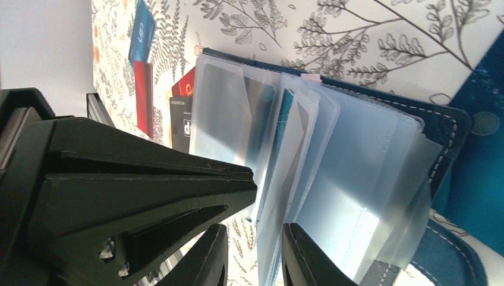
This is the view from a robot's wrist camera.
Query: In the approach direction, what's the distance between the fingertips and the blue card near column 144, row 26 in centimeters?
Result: 23 cm
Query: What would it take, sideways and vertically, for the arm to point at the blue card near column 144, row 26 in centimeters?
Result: left by 13 cm, up by 7 cm
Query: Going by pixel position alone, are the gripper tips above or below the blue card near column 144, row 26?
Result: below
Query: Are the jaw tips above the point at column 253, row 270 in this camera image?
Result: yes
